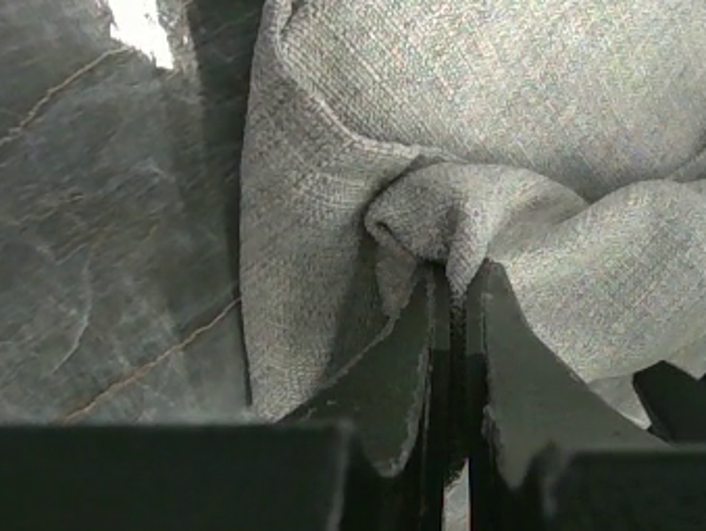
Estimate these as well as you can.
Pixel <586, 400> vs pixel <5, 76>, which is nearer the lens? pixel <586, 400>
Depth of pixel <342, 296> from the viewer? Answer in cm. No need to be exact. about 16 centimetres
From the camera, how far is pixel <313, 223>? Answer in cm. No need to be exact. about 14 centimetres
So which is further, pixel <361, 109> or pixel <561, 432>? pixel <361, 109>
What's the distance to pixel <552, 430> from the camera position? Answer in cm. No need to be exact. about 8 centimetres
Pixel <313, 223> and pixel <552, 430>: distance? Answer in cm. No need to be exact. about 8 centimetres
